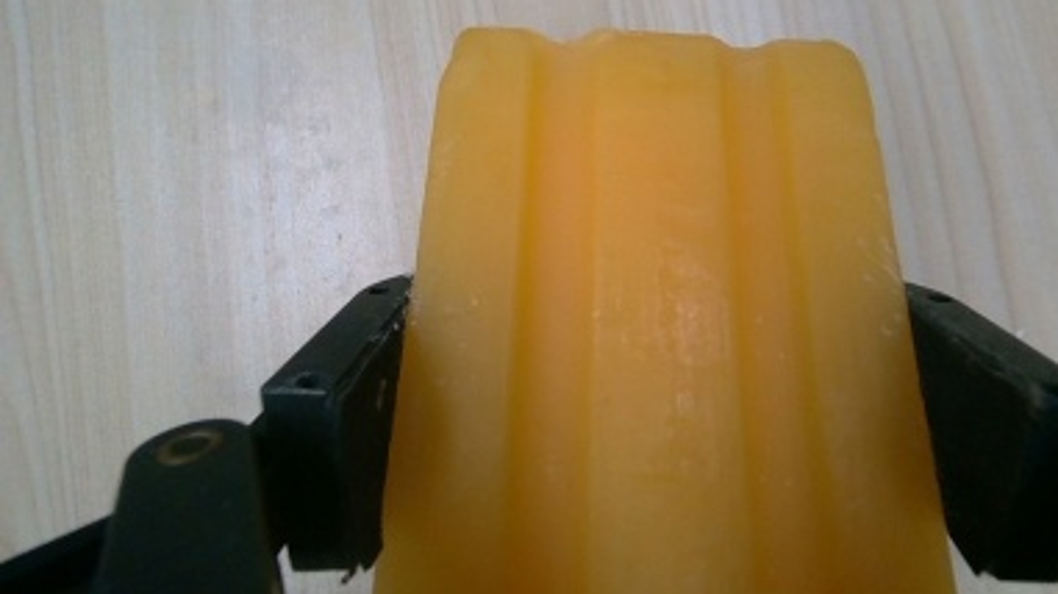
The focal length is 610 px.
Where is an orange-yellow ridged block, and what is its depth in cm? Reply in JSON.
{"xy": [659, 437], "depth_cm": 7.4}
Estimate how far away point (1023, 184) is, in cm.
19.0
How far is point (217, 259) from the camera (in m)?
0.179
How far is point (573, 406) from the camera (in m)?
0.075
